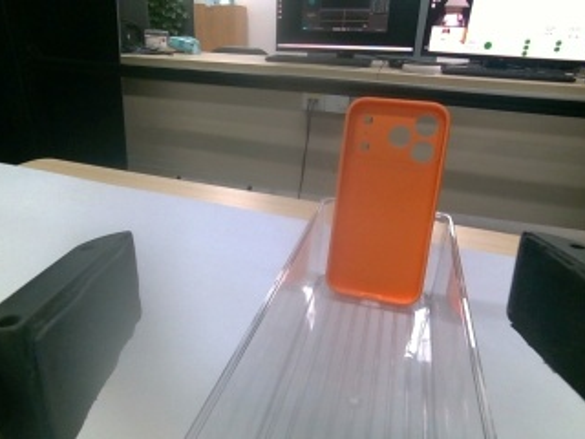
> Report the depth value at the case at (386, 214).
30.7 cm
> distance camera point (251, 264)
36.2 cm
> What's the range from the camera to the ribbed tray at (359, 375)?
25.0 cm
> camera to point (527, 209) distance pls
146.7 cm
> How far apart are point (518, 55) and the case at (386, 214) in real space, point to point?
157.0 cm
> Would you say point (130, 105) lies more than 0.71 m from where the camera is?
Yep
